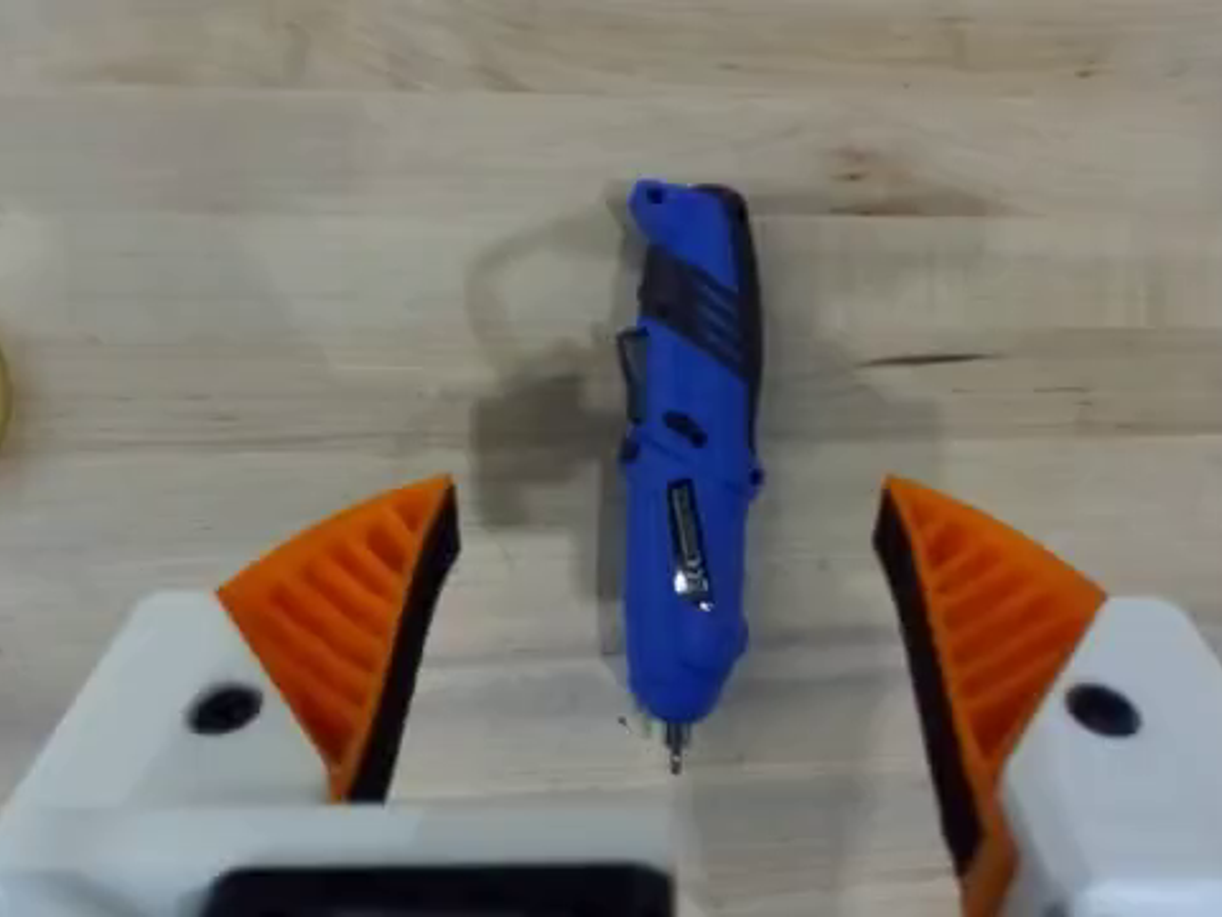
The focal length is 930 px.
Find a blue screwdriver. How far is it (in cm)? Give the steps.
Position in the image: (691, 345)
Edge pixels: (625, 477), (762, 477)
Apparent size = 762 − 625 = 137 px
Physical size ≈ 5.2 cm
Distance from the camera = focal length × physical size ÷ apparent size = 930 × 5.2 ÷ 137 = 35.3 cm
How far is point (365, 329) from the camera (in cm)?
35.7
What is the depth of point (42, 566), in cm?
35.7
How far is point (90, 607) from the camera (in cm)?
36.1
